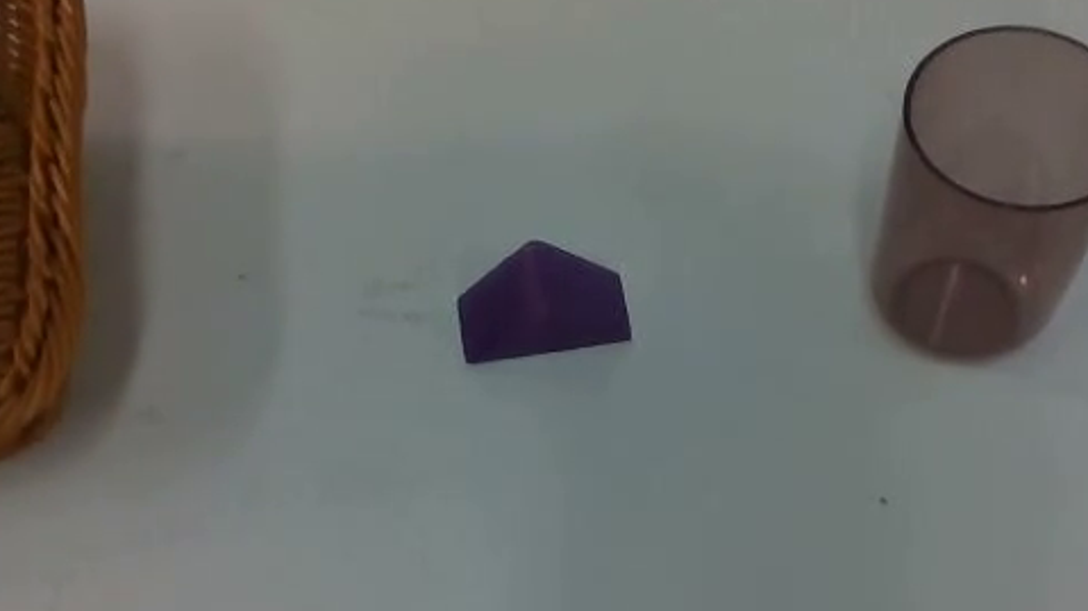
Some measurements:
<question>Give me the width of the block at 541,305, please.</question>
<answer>I'd put it at 1.5in.</answer>
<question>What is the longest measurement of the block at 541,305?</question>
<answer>Looks like 2.3in.</answer>
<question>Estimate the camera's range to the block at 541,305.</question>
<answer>Looks like 18.1in.</answer>
